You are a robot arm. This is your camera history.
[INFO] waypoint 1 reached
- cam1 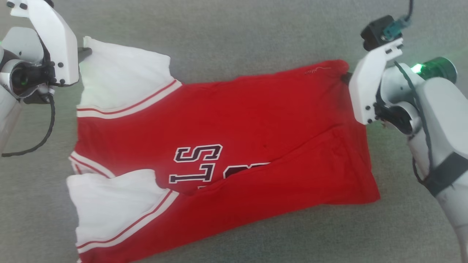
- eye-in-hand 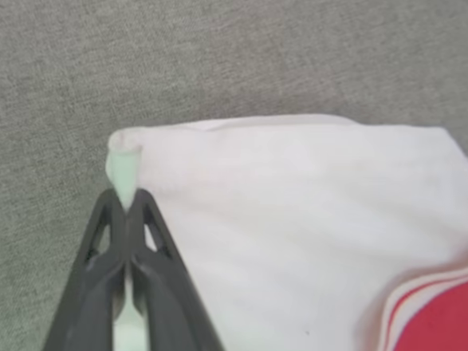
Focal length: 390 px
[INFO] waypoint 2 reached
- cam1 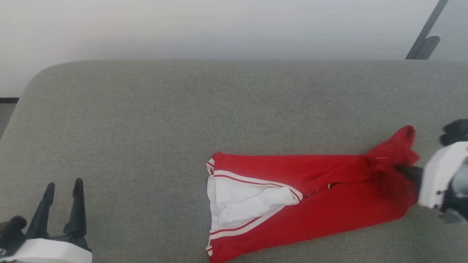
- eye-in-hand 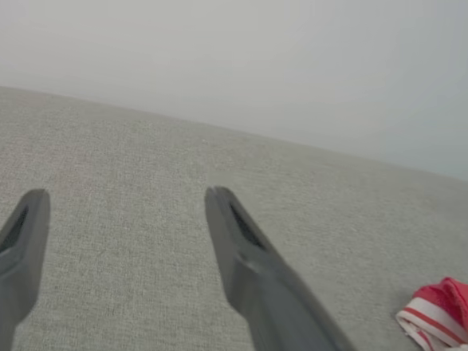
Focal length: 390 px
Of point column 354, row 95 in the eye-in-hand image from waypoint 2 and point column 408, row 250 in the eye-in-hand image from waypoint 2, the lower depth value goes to point column 408, row 250 in the eye-in-hand image from waypoint 2.
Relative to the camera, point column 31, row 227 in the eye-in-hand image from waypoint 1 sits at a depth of 5 inches.
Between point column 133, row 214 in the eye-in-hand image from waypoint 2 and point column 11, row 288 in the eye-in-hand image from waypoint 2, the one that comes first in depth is point column 11, row 288 in the eye-in-hand image from waypoint 2.
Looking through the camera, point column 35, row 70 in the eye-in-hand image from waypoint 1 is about 6 inches away.
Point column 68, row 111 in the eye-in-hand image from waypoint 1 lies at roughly 6 inches from the camera.
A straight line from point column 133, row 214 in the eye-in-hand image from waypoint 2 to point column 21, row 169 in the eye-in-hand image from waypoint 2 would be 4 inches long.
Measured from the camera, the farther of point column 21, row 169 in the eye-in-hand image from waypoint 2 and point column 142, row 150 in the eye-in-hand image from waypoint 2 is point column 142, row 150 in the eye-in-hand image from waypoint 2.
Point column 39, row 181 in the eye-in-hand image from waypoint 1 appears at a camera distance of 6 inches.
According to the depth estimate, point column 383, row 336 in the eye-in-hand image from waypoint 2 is 11 inches from the camera.
